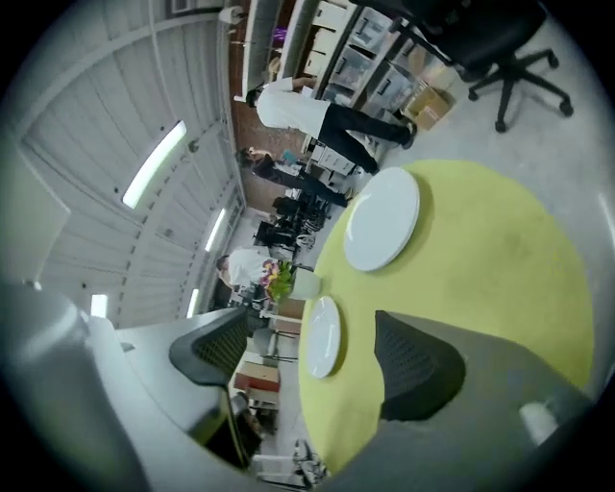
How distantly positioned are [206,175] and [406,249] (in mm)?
3786

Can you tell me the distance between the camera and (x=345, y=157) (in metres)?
1.38

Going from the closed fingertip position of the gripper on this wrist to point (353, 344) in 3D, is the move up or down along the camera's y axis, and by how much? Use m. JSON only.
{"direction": "down", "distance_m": 0.084}

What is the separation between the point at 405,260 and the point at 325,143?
5.007ft

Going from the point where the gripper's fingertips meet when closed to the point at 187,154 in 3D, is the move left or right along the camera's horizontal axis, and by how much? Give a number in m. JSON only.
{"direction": "left", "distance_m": 2.043}

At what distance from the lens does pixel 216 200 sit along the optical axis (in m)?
3.56

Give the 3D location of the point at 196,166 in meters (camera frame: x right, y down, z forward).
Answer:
(-1.947, -1.323, 2.009)

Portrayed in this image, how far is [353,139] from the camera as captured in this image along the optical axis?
1.23m

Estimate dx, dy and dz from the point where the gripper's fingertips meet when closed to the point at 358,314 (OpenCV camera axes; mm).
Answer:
(76, 46, 73)

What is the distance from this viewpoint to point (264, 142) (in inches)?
101.58

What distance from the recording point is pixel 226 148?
111.90 inches

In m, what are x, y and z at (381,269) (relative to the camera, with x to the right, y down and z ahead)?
(0.091, 0.033, 0.165)

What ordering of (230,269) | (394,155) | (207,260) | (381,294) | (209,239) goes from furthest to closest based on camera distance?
(207,260)
(209,239)
(230,269)
(394,155)
(381,294)

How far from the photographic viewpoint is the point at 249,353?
11.130 feet

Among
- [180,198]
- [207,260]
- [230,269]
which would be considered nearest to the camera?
[230,269]

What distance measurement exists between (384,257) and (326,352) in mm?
181

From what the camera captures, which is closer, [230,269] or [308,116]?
[308,116]

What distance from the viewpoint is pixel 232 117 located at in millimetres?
2098

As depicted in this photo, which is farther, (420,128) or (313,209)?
(313,209)

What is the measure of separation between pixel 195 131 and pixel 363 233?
321.2cm

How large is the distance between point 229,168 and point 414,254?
4.61m

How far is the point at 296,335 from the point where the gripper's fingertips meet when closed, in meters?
2.89

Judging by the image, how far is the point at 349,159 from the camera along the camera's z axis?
137.9cm

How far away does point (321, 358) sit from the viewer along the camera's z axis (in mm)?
208

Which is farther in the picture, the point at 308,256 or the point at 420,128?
the point at 308,256

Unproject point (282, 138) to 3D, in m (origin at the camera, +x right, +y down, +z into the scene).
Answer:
(-0.493, -1.980, 2.420)

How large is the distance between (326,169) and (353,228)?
2840 mm
